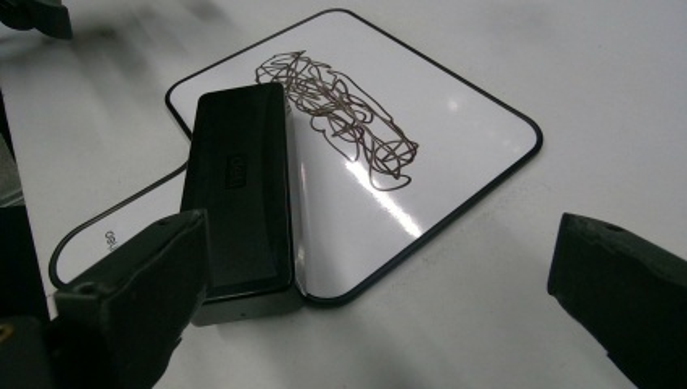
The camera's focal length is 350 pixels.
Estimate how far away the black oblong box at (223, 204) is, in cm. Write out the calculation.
Real size ≈ 5.0 cm
Edge pixels: (182, 208), (293, 200)
Size in the image = √((293 − 182)² + (208 − 200)²) = 111 px
Depth = focal length × real size ÷ size in the image = 350 × 5.0 ÷ 111 = 15.8 cm
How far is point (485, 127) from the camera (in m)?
0.202
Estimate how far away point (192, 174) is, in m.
0.166
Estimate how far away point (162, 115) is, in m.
0.242
